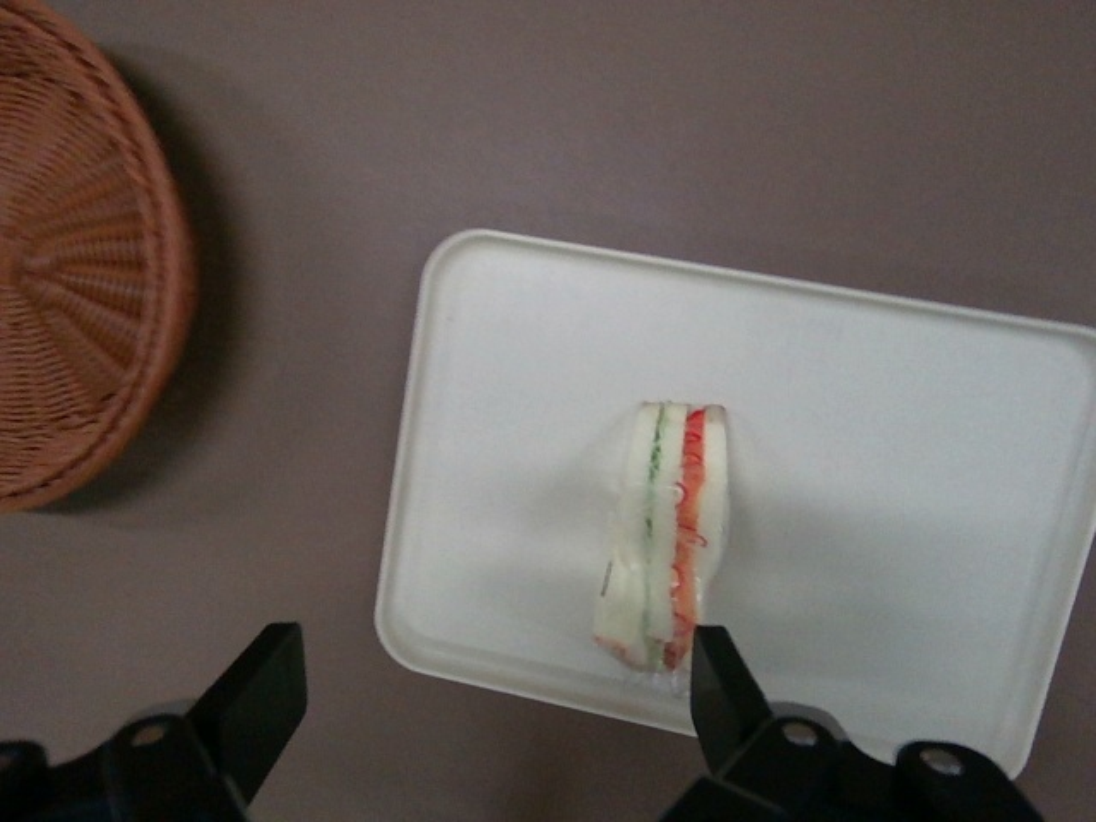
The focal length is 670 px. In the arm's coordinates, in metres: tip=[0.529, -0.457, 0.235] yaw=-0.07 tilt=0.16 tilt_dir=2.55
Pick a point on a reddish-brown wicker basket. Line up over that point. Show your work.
Reddish-brown wicker basket: pixel (96, 273)
Spot straight below the gripper: (582, 475)
Error right in the picture ~ -0.290 m
Error up in the picture ~ 0.123 m
Picture right, in the arm's axes = (cos(yaw), sin(yaw)) = (cos(-0.07), sin(-0.07)) = (0.998, -0.070)
Picture up, in the arm's axes = (-sin(yaw), cos(yaw)) = (0.070, 0.998)
Move = error right * picture right + error up * picture up = -0.290 * (0.998, -0.070) + 0.123 * (0.070, 0.998) = (-0.281, 0.143) m
New position = tip + move = (0.529, -0.457) + (-0.281, 0.143) = (0.248, -0.314) m
Length of the move = sqrt((-0.281)**2 + 0.143**2) = 0.315 m
Lined up before the move (within 0.02 m)? 0.315 >= 0.02, so no
